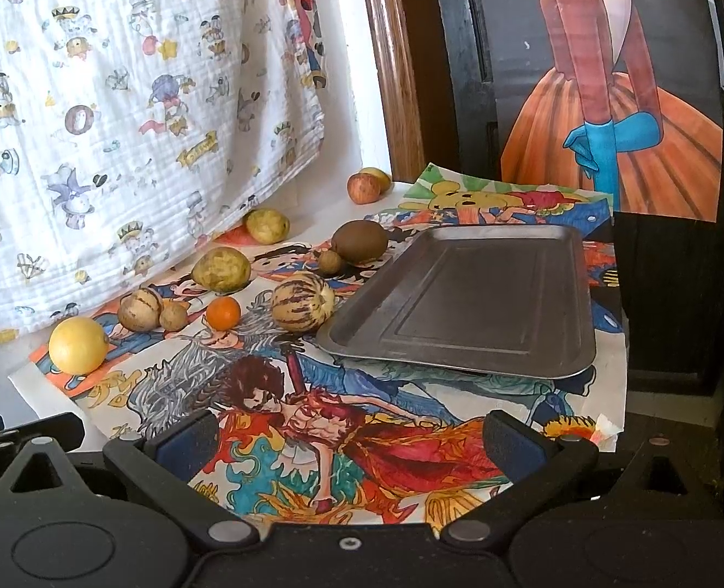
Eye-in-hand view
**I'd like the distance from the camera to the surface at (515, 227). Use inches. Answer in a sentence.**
The surface at (515, 227) has a depth from the camera of 18.8 inches.

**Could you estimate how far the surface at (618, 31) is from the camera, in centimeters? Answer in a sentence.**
The z-distance from the camera to the surface at (618, 31) is 65.2 centimeters.

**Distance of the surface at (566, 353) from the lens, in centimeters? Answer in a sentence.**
The surface at (566, 353) sits 25.3 centimeters from the camera.

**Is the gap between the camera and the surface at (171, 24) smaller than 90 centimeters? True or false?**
True.

